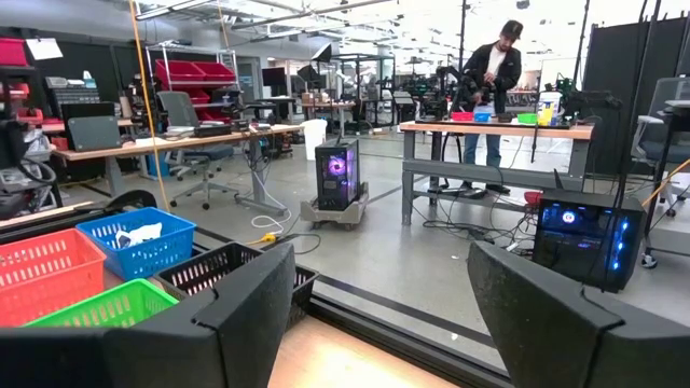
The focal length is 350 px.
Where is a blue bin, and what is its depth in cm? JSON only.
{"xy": [135, 262], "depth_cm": 46.1}
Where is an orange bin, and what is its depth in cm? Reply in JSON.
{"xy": [51, 263], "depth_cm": 49.5}
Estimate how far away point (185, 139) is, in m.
2.153
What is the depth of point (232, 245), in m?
0.459
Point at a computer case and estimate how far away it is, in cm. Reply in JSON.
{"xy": [339, 151], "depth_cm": 242.2}
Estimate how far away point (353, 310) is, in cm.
37.0
